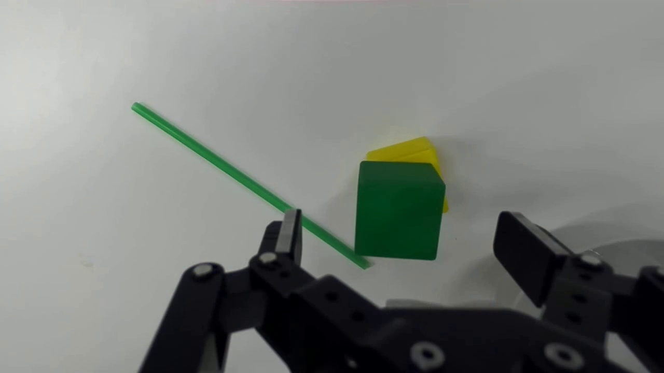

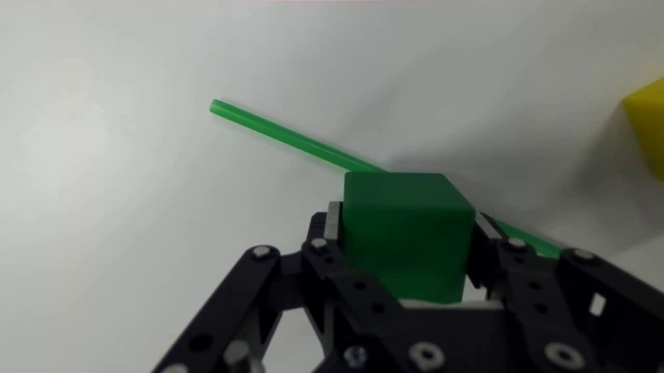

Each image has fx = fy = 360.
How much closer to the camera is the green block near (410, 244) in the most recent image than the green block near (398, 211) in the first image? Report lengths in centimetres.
5.9 centimeters.
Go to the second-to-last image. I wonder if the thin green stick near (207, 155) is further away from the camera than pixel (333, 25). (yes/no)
Yes.
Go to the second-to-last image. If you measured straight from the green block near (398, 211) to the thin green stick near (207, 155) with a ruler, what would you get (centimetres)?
18.4 centimeters.
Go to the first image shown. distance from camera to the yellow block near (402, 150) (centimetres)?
26.6 centimeters.
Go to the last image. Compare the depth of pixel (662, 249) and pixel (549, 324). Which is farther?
Pixel (662, 249).
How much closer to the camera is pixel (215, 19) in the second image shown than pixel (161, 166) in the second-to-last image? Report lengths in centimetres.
14.1 centimeters.
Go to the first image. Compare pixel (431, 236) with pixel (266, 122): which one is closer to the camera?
Pixel (431, 236).
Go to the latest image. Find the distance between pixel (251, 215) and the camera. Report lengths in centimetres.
22.1 centimeters.
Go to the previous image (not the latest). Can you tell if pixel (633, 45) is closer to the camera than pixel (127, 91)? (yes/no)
Yes.
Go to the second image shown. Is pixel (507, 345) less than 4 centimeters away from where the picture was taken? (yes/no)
No.
